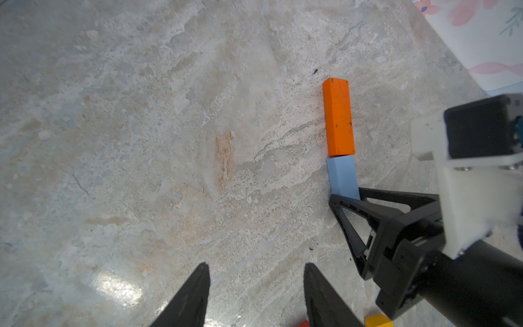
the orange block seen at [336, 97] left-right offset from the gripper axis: 9.5 cm right.
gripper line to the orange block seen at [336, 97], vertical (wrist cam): 5.8 cm up.
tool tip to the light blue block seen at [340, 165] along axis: 12.8 cm.
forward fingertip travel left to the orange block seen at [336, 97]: 17.0 cm.
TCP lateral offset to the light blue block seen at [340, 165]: 9.6 cm right.
